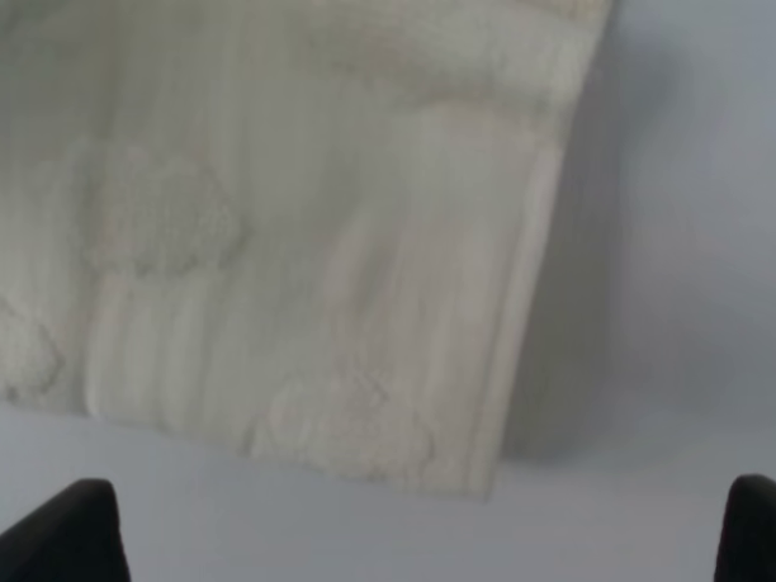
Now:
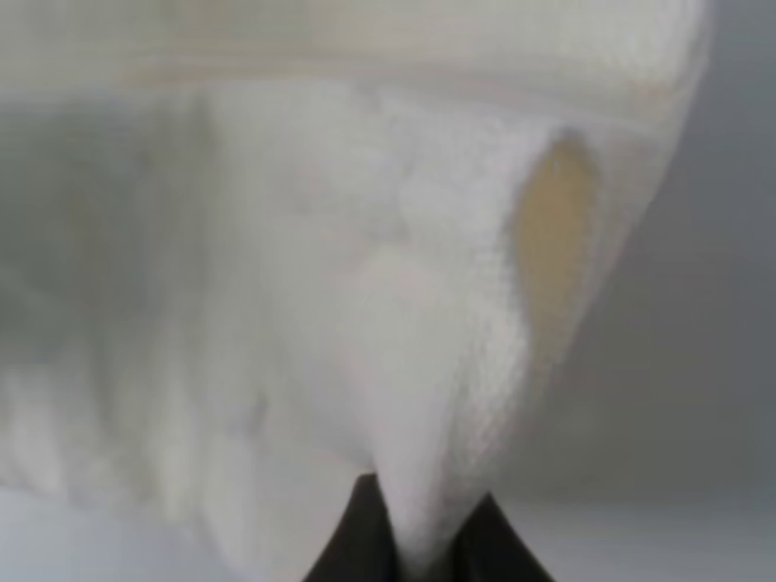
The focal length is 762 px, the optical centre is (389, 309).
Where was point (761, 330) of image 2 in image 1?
[562, 270]
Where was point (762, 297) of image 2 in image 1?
[567, 241]
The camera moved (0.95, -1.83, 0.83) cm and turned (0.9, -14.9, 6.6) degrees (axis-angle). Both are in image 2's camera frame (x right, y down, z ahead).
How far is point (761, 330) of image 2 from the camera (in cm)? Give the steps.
Same point in image 1: (562, 270)
Lens distortion: small
With the camera's turn undone = (562, 270) rotated by (-0.9, 14.9, -6.6) degrees = (782, 245)
Disparity in y = 245 − 330 = -85 px
Pixels from centre = 245 − 309 = -64 px
Depth = (focal length × move down − pixels from centre × move ahead) ÷ disparity = (762 × (-1.83) − (-64) × 0.83) ÷ (-85) = (-1394.46 − (-53.12)) ÷ (-85) = -1341.34 ÷ (-85) = 15.8 cm
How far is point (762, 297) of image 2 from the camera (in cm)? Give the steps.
Same point in image 1: (567, 241)
Lens distortion: small
With the camera's turn undone = (567, 241) rotated by (-0.9, 14.9, -6.6) degrees = (784, 213)
Disparity in y = 213 − 297 = -84 px
Pixels from centre = 213 − 309 = -96 px
Depth = (focal length × move down − pixels from centre × move ahead) ÷ disparity = (762 × (-1.83) − (-96) × 0.83) ÷ (-84) = (-1394.46 − (-79.68)) ÷ (-84) = -1314.78 ÷ (-84) = 15.7 cm
